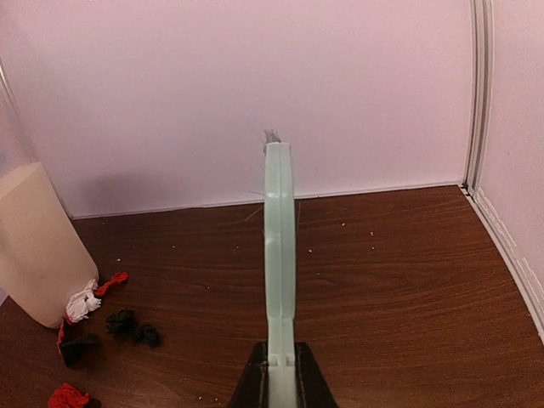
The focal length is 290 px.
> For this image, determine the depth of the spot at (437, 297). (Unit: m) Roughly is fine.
~0.35 m
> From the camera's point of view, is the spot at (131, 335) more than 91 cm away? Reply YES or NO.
NO
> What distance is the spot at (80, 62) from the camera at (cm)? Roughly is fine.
~53 cm
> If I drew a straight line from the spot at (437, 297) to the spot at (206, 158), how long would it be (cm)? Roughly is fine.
~53 cm
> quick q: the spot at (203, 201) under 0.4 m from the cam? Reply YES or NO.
NO
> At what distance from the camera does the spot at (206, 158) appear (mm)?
~629 mm
